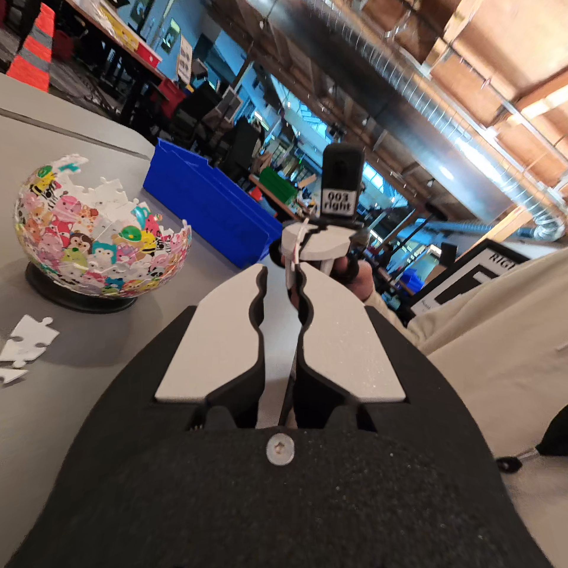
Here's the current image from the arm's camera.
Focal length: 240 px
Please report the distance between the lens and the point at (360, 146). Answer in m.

Roughly 0.243 metres.

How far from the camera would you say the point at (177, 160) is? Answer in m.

Roughly 0.454 metres.

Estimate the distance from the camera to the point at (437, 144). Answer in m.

Roughly 3.601 metres.

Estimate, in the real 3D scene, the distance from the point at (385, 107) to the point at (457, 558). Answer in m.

Roughly 4.717 metres.

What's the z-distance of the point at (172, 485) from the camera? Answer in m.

Roughly 0.044 metres.

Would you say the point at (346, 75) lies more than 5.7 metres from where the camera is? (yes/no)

No.

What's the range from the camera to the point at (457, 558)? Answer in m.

Roughly 0.037 metres.

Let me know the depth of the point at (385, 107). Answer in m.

Roughly 3.596 metres.

